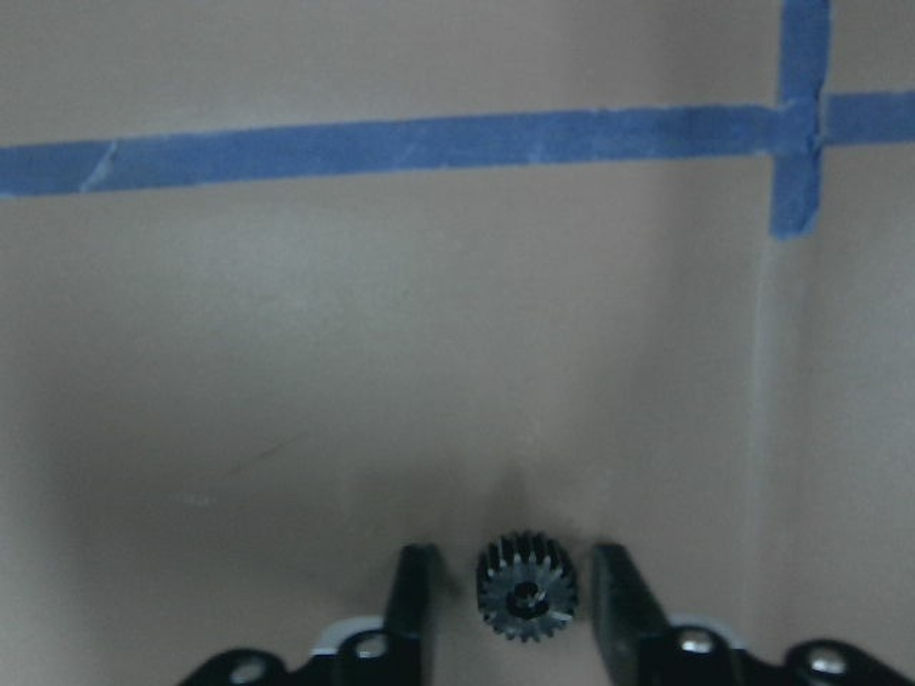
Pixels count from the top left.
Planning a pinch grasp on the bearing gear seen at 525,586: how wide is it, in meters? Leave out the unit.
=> 0.02
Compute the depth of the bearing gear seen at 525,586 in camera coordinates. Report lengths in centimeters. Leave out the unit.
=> 14
